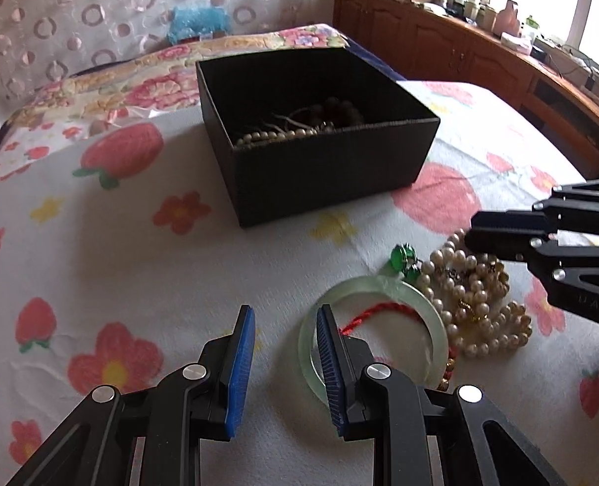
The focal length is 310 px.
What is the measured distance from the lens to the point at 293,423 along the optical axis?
0.372ft

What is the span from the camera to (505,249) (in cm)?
14.6

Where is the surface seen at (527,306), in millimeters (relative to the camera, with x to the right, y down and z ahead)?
(146, 41, 152)

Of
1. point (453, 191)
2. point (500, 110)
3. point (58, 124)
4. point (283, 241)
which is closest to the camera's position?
point (283, 241)

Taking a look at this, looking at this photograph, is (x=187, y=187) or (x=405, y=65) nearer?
(x=187, y=187)

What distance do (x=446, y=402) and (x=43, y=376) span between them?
0.18 meters

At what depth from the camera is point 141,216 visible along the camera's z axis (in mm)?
172

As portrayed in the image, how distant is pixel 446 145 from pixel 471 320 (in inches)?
6.67

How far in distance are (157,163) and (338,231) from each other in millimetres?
140

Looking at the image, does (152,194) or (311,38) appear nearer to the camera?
(152,194)

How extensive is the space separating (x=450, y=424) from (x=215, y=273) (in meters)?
0.13

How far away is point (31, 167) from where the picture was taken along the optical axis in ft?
0.65

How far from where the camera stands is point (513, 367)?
129mm

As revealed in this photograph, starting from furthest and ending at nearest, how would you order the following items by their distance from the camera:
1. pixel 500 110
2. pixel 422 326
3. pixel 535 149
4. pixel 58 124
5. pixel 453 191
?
pixel 58 124, pixel 500 110, pixel 535 149, pixel 453 191, pixel 422 326

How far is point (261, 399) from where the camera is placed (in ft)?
0.39

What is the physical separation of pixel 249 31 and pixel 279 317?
2.08 m

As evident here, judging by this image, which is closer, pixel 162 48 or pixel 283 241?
pixel 283 241

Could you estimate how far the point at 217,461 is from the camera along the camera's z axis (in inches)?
3.94

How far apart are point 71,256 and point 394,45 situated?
1.86 metres

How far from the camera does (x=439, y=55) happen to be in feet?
3.93

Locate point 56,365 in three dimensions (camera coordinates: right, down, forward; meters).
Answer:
(-0.126, 0.065, 0.112)

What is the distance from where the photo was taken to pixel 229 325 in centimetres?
13.8

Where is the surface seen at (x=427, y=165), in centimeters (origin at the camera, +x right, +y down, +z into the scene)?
(10.2, -6.1, 22.1)
